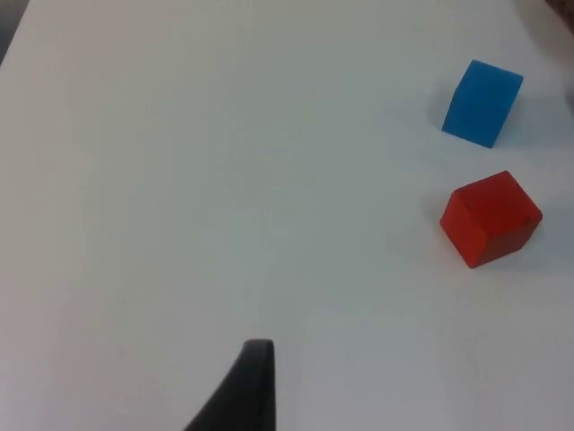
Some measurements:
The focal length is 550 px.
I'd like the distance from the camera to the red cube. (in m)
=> 0.411
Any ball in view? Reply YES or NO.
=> NO
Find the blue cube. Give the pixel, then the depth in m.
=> (482, 101), 0.483 m
